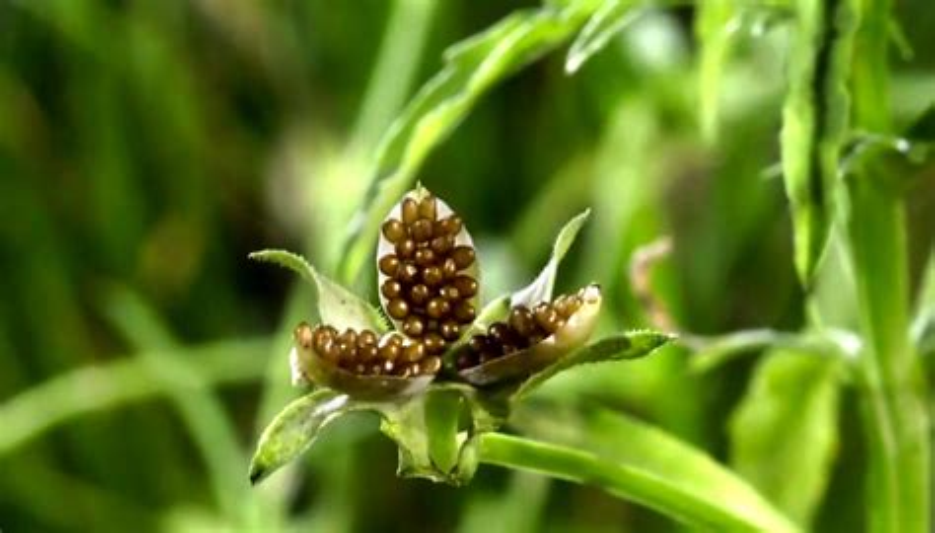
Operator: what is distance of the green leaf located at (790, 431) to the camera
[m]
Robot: 0.194 m
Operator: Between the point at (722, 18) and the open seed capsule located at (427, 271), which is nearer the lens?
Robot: the open seed capsule located at (427, 271)
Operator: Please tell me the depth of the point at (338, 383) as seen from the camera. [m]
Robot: 0.139 m
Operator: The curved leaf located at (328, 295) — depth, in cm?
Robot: 14.6 cm
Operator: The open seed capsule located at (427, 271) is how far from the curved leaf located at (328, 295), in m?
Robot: 0.006 m
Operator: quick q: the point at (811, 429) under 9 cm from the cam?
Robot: no
